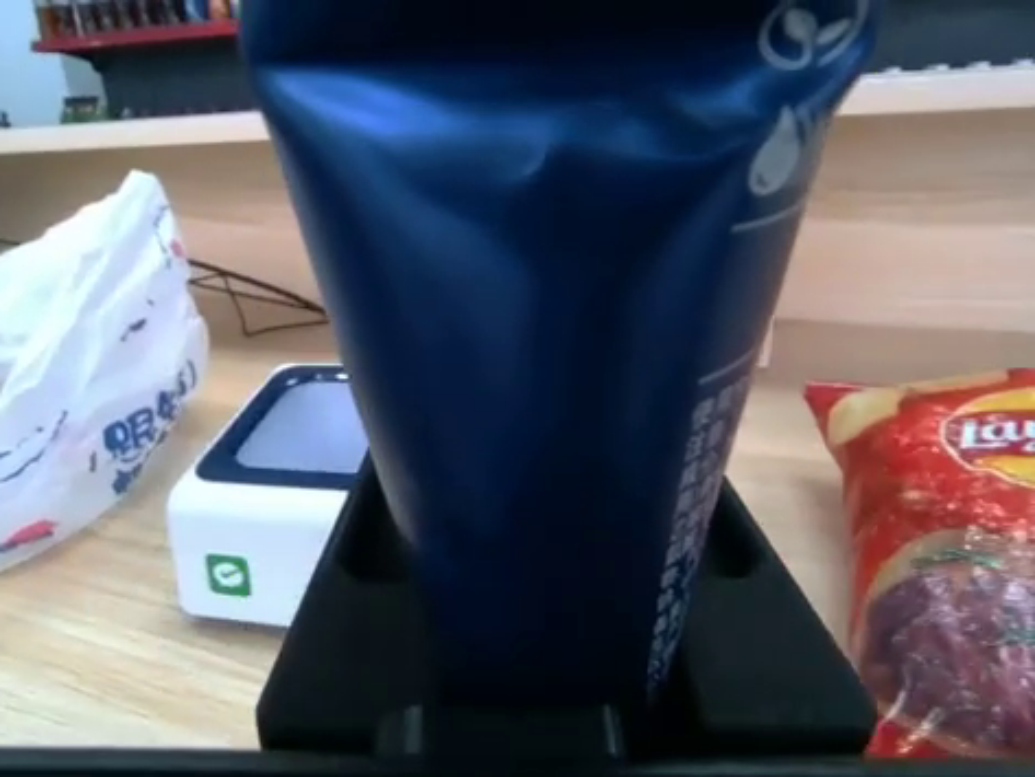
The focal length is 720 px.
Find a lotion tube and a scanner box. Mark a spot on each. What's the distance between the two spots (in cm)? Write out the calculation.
Lotion tube: pixel (563, 329), depth ≈ 4.5 cm
Scanner box: pixel (268, 515), depth ≈ 25.5 cm
Gap across the image ≈ 9.2 cm
Depth gap = 25.5 - 4.5 = 21.0 cm
Total distance = sqrt(gap across the image^2 + depth gap^2) = sqrt(9.2^2 + 21.0^2) = 22.9 cm
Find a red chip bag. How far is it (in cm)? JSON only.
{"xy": [1012, 559], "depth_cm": 19.7}
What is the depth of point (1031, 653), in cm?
17.6
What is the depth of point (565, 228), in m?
0.042
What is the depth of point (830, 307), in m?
0.518
